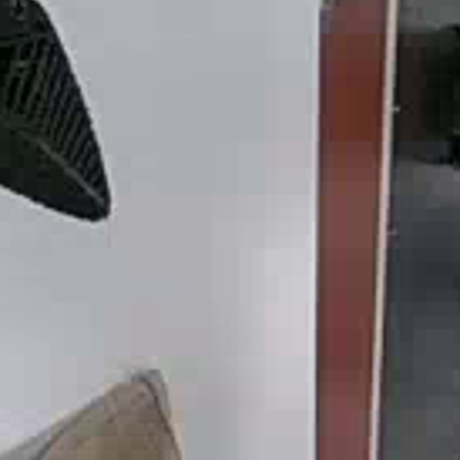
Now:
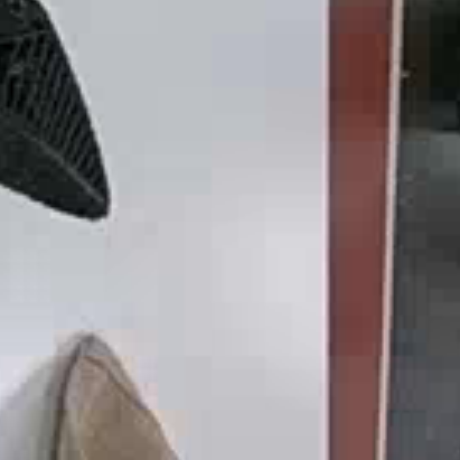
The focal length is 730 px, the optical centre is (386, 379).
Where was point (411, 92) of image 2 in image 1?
[402, 128]
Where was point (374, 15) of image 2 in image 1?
[367, 52]
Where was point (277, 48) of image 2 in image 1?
[269, 102]
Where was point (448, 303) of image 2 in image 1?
[439, 333]
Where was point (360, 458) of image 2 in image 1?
out of view
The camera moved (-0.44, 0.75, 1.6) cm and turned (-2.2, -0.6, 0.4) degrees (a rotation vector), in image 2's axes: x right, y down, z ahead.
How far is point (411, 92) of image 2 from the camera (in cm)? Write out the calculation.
Match in image 1: (402, 128)
Lens distortion: small
With the camera's turn undone = (402, 128) rotated by (2.2, 0.6, -0.4) degrees = (408, 96)
Disparity in y = 96 - 92 = 4 px, too small to triangulate
Depth by eye ≈ 311.7 cm
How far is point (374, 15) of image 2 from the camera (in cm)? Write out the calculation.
Match in image 1: (367, 52)
Lens distortion: small
With the camera's turn undone = (367, 52) rotated by (2.2, 0.6, -0.4) degrees = (372, 18)
Disparity in y = 18 - 15 = 3 px, too small to triangulate
Depth by eye ≈ 261.0 cm
